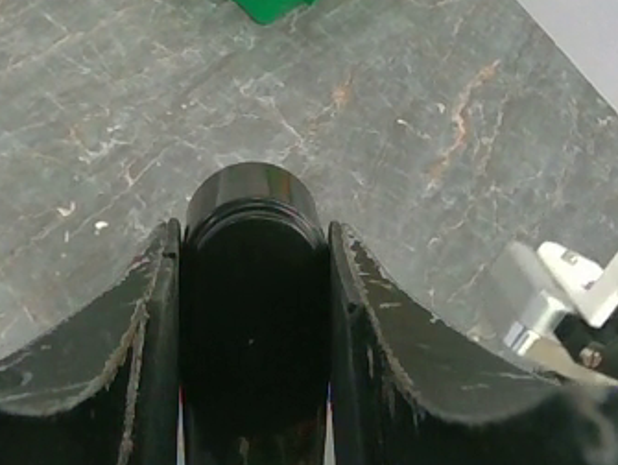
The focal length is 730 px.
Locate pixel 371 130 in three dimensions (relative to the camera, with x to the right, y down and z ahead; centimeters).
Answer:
(5.1, -8.5, 59.1)

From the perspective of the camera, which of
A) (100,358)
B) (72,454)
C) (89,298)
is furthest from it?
(89,298)

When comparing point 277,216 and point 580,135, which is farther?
point 580,135

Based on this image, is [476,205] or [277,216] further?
[476,205]

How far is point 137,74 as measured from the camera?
1.747 ft

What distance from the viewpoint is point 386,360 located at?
3.33 inches

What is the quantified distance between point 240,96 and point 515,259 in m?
0.348

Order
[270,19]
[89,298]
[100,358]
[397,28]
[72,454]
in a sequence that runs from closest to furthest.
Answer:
[72,454] < [100,358] < [89,298] < [270,19] < [397,28]

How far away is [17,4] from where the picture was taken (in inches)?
20.44

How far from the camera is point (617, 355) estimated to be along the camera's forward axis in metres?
0.223

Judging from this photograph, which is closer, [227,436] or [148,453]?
[148,453]

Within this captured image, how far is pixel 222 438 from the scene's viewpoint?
137 mm

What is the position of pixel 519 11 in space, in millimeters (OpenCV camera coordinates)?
(216, -227, 733)

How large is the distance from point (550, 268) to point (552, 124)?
0.464 meters

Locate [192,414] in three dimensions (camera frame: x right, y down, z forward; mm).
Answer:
(-21, 33, 135)

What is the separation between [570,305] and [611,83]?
59.5cm

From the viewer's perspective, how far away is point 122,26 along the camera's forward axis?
1.791 ft

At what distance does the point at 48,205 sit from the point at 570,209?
429 mm

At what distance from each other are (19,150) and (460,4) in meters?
0.448

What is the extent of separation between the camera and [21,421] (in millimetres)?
44

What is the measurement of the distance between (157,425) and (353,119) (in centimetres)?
51.0

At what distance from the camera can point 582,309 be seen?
22.9 cm

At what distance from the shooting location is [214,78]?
1.827 feet
